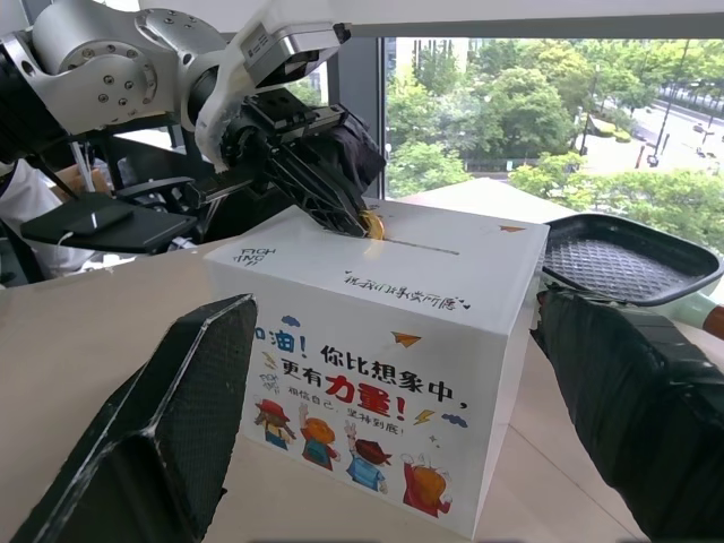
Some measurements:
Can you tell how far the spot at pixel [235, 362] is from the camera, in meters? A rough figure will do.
0.09 meters.
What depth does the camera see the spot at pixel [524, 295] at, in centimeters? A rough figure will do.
20 centimeters.
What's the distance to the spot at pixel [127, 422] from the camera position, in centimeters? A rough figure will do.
6 centimeters.
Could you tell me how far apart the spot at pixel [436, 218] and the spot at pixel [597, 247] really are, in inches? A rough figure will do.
11 inches.
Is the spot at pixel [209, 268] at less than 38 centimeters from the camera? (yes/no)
Yes.
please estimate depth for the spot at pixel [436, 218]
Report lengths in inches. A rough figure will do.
11 inches.
